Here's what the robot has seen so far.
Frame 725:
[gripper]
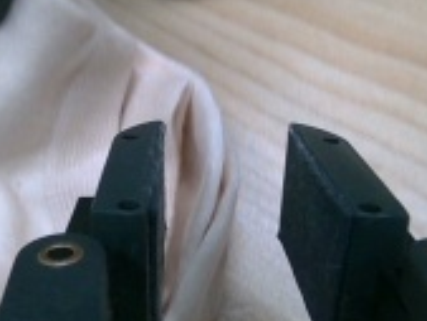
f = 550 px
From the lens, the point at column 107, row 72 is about 128 millimetres away.
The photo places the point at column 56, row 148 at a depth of 123 millimetres.
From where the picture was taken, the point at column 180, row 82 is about 144 millimetres away.
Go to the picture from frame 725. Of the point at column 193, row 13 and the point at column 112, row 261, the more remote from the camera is the point at column 193, row 13.
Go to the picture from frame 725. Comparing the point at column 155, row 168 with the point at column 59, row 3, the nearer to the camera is the point at column 155, row 168.
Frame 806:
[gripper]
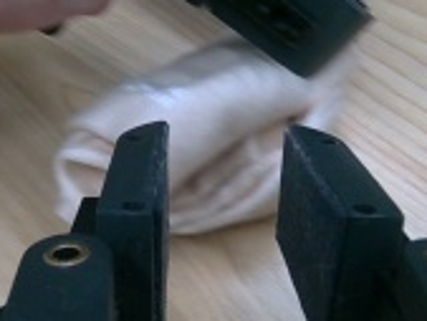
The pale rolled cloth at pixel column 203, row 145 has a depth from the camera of 131 millimetres.
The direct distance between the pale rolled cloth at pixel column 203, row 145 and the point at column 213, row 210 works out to 25 millimetres.
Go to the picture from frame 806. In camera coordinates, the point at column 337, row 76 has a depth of 156 millimetres.
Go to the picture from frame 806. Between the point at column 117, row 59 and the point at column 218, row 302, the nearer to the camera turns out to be the point at column 218, row 302.
